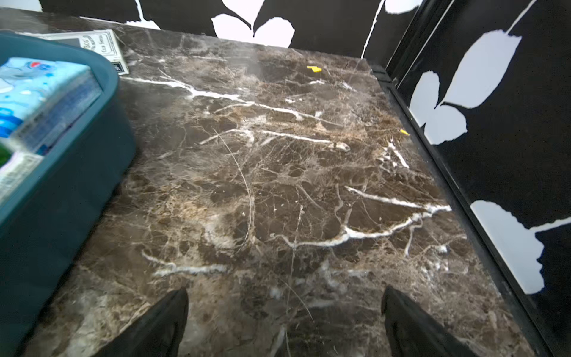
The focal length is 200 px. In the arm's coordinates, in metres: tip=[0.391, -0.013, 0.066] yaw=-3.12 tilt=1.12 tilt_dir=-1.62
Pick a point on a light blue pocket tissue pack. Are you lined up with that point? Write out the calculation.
Light blue pocket tissue pack: at (48, 91)
Where the gripper would land if lowered straight down: (271, 313)
Gap right in the picture ~ -0.161 m
Gap up in the picture ~ 0.106 m
Picture right, in the arm's axes = (cos(yaw), sin(yaw)) = (cos(-3.12), sin(-3.12)) = (-1.000, -0.022)
Picture up, in the arm's axes = (-sin(yaw), cos(yaw)) = (0.022, -1.000)
Move = gap right * picture right + gap up * picture up = -0.161 * (-1.000, -0.022) + 0.106 * (0.022, -1.000) = (0.163, -0.102) m
Target = tip + move = (0.391, -0.013) + (0.163, -0.102) = (0.554, -0.115) m
Distance to move = sqrt(0.163**2 + (-0.102)**2) = 0.192 m
Lined up (within 0.02 m)? 0.192 >= 0.02, so no
